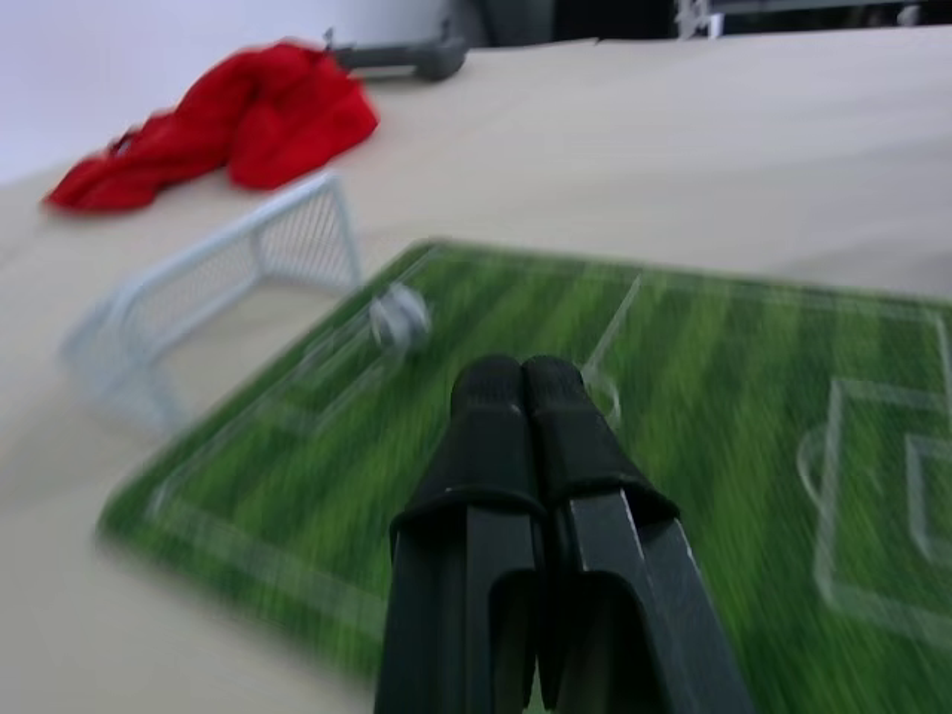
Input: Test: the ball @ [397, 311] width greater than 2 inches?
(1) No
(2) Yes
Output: 1
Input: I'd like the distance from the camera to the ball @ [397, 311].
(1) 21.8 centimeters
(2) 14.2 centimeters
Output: 1
